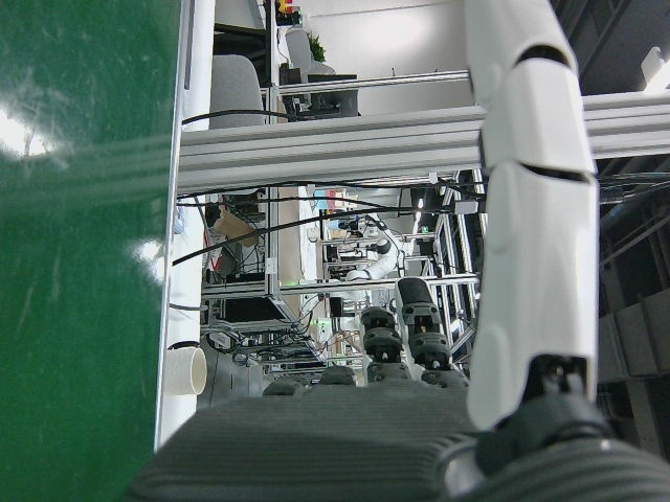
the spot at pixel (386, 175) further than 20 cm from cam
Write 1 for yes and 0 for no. 1
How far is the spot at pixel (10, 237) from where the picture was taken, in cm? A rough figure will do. 18
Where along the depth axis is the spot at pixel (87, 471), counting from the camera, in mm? 219
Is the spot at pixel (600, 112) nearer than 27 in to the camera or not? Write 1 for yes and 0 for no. 1
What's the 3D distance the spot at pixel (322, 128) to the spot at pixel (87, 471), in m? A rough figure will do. 0.38
